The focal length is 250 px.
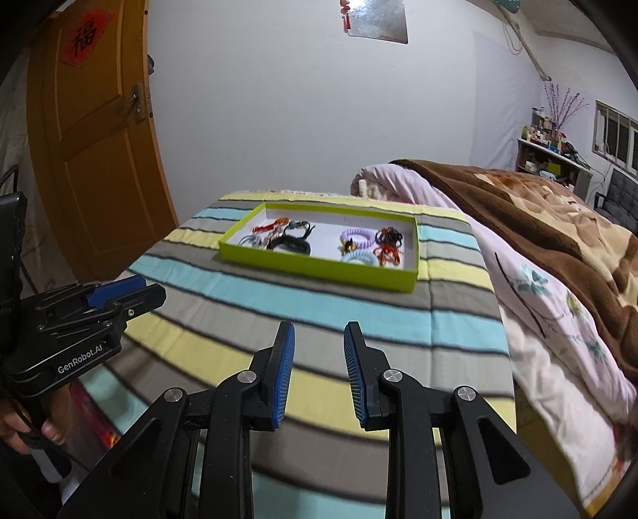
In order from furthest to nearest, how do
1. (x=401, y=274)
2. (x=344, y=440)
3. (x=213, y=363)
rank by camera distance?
(x=401, y=274), (x=213, y=363), (x=344, y=440)

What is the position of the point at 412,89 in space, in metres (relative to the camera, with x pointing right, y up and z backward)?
(0.586, 1.095, -1.129)

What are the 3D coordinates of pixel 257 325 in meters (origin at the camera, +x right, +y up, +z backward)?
(-0.065, -0.062, -0.256)

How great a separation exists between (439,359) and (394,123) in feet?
4.829

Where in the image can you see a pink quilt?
[538, 303]

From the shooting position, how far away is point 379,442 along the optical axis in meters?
0.151

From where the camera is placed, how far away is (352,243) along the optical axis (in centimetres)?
35.8

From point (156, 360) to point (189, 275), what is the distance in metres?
0.150

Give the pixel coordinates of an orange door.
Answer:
(92,151)

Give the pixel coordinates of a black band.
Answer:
(290, 244)

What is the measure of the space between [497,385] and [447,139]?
1728 mm

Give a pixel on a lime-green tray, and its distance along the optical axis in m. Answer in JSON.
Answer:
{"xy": [314, 265], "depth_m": 0.300}

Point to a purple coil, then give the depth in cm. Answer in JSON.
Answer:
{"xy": [357, 236], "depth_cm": 38.7}

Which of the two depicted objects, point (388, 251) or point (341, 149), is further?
point (341, 149)

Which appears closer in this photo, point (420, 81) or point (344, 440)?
point (344, 440)

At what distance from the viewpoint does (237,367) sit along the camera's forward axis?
0.213m

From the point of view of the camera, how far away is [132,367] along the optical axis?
20.0 cm

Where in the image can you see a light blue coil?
[357,258]

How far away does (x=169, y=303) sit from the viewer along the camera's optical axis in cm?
28.3

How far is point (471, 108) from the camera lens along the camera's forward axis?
1.233m

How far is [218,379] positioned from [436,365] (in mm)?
206

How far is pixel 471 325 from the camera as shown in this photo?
228 mm

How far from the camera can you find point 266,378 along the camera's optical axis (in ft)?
0.260
